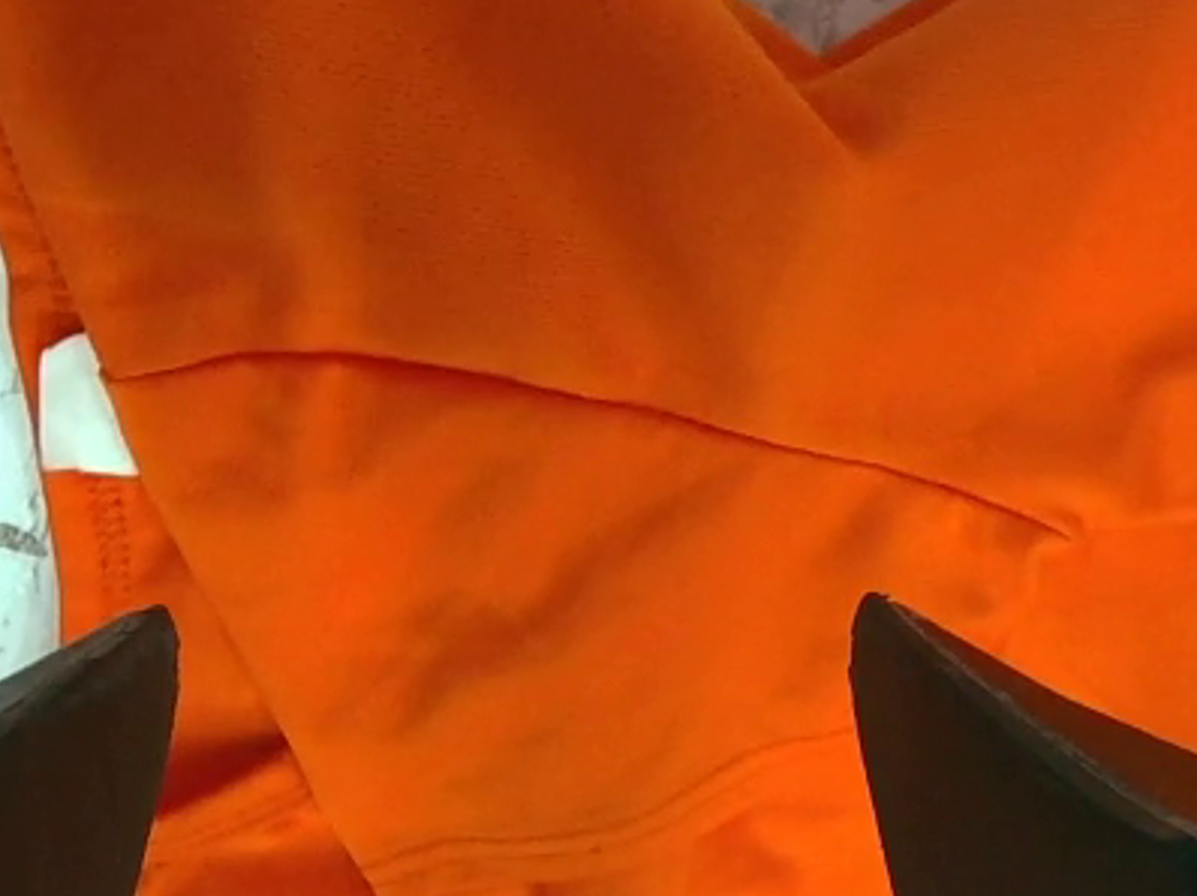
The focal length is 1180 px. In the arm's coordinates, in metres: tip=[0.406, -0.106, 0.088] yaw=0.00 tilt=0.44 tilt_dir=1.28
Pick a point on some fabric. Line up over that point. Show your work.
Fabric: pixel (560, 332)
Going straight down, the gripper lands at: (468, 452)
Offset right in the picture ≈ 0.015 m
Offset up in the picture ≈ 0.021 m
Picture right, in the arm's axes = (cos(yaw), sin(yaw)) = (cos(0.00), sin(0.00)) = (1.000, 0.000)
Picture up, in the arm's axes = (-sin(yaw), cos(yaw)) = (0.000, 1.000)
Move = offset right * picture right + offset up * picture up = 0.015 * (1.000, 0.000) + 0.021 * (0.000, 1.000) = (0.015, 0.021) m
Goal = tip + move = (0.406, -0.106) + (0.015, 0.021) = (0.421, -0.085) m
Distance to move = sqrt(0.015^2 + 0.021^2) = 0.026 m
Lined up before the move (within 0.02 m)? 0.026 >= 0.02, so no
